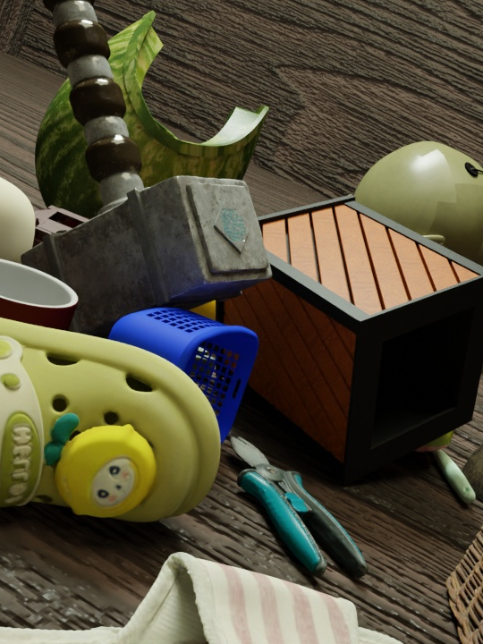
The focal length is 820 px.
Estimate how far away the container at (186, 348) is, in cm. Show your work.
Edges: (116, 321), (231, 428)
Real span ~ 10.1 cm
Apparent span = sqrt((231 - 116)**2 + (428 - 321)**2) = 157 px
Distance = focal length * real span / apparent span = 820 * 10.1 / 157 = 52.8 cm
